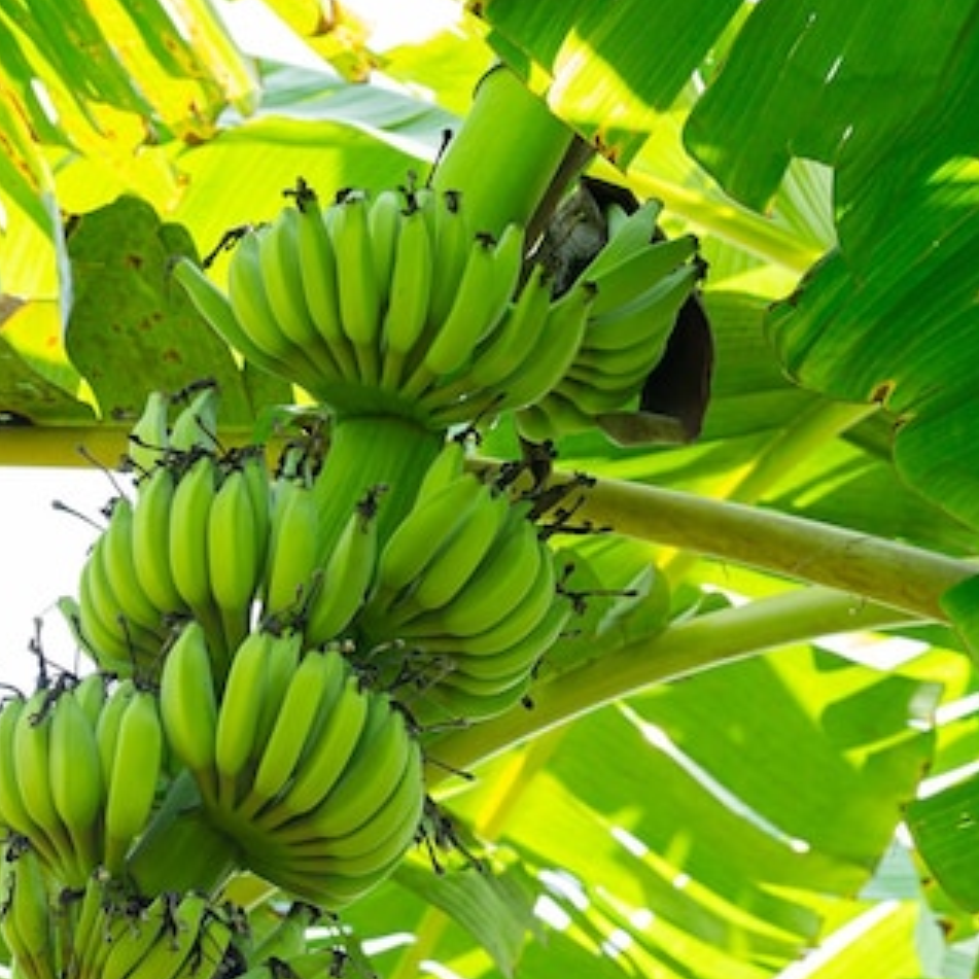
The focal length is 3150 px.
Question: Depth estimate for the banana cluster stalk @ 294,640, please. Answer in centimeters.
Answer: roughly 175.6 centimeters

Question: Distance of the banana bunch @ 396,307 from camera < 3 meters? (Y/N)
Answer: Y

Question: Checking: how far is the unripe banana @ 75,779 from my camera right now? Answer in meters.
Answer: roughly 1.726 meters

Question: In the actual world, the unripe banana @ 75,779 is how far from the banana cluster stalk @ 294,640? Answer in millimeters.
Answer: roughly 143 millimeters

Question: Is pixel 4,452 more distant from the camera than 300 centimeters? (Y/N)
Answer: N

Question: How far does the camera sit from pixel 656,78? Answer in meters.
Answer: roughly 1.919 meters

